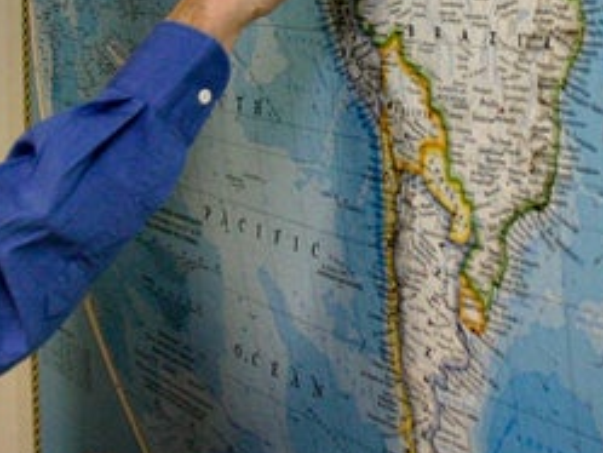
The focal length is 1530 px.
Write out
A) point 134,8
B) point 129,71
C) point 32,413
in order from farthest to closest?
point 32,413 → point 134,8 → point 129,71

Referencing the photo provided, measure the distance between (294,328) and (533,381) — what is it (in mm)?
324

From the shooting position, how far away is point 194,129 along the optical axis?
46.7 inches

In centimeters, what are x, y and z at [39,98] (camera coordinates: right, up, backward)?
(-33, 16, -191)

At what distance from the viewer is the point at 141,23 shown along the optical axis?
1.62 meters

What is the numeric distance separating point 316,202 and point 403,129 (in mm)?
152

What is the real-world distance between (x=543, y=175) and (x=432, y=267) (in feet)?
0.52

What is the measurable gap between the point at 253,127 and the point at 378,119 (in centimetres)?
21

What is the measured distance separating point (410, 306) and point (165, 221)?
44 centimetres

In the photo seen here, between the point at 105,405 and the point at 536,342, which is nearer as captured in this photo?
the point at 536,342

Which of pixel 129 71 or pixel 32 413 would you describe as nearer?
pixel 129 71

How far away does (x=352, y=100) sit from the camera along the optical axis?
1.33 metres

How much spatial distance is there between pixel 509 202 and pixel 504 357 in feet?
0.40

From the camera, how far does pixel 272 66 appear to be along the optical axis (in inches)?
56.5

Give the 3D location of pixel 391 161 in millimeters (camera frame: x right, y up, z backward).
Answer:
(75, 55, -1286)

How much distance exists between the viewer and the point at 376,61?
1.29 metres

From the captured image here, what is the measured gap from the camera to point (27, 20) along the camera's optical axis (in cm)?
192

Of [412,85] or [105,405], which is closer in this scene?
[412,85]

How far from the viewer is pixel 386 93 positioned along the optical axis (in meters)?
1.29

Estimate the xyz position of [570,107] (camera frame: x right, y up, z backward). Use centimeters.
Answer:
(19, 9, -111)

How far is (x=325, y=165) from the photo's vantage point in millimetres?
1371

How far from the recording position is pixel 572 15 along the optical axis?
1096 millimetres

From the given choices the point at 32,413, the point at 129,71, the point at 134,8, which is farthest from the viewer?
the point at 32,413
